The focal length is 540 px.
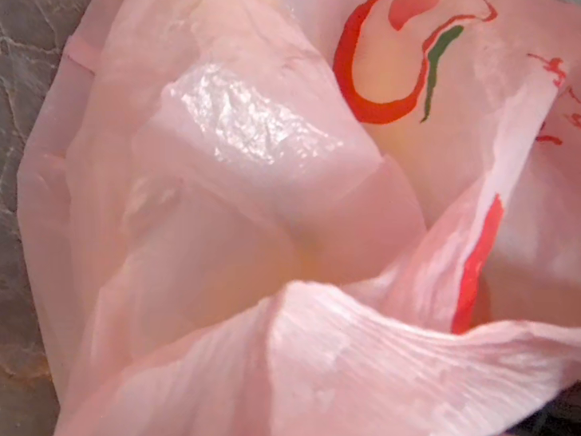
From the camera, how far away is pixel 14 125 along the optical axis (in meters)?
0.153

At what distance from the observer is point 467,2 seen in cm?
20.0

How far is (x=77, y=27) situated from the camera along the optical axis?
169 millimetres

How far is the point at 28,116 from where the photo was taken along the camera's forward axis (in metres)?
0.157

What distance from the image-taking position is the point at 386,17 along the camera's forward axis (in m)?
0.206

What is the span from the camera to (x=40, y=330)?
0.157m
